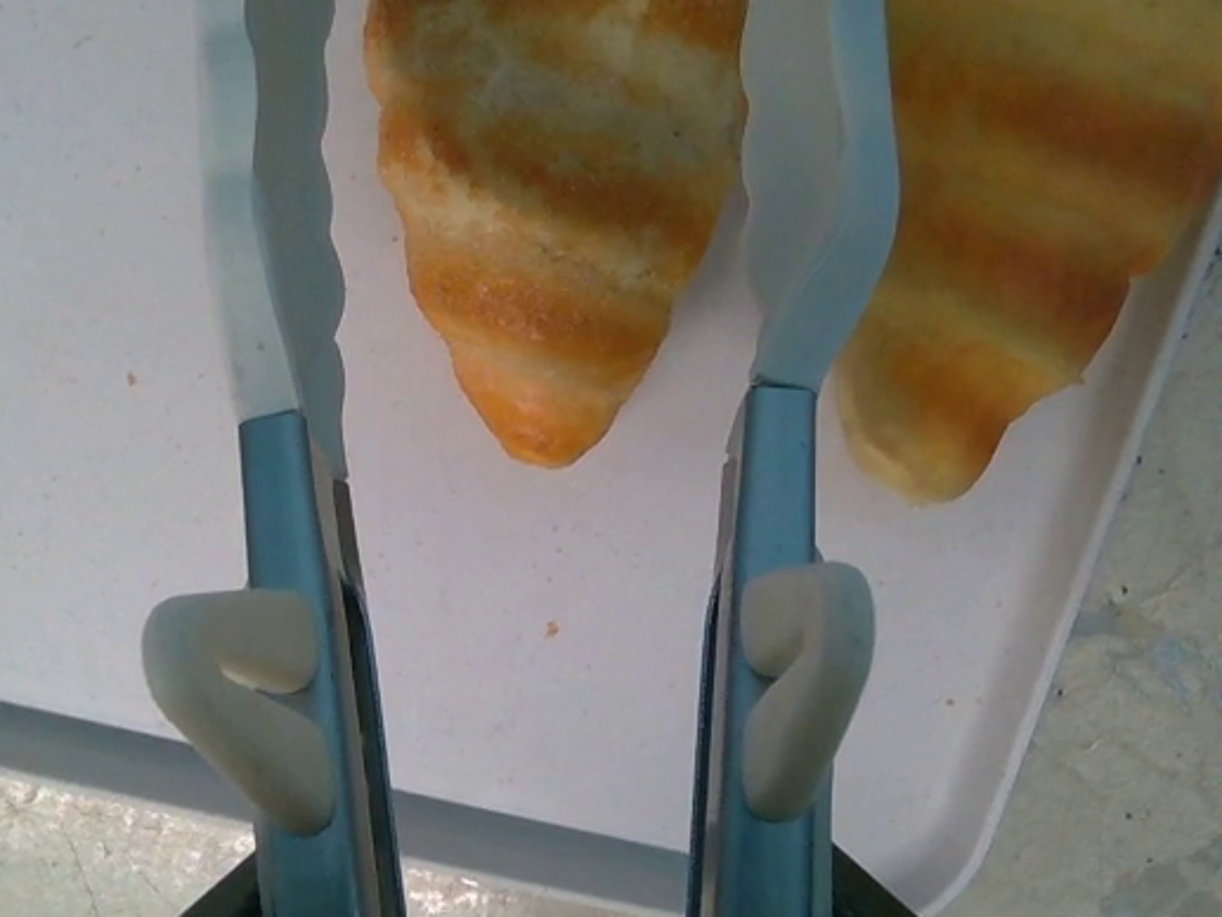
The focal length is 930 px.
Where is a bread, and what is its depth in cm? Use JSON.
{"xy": [559, 135], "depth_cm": 14.4}
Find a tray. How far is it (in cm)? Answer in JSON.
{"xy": [5, 426], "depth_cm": 19.1}
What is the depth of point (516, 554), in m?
0.197
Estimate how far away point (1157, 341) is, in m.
0.186
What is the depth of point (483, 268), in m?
0.149
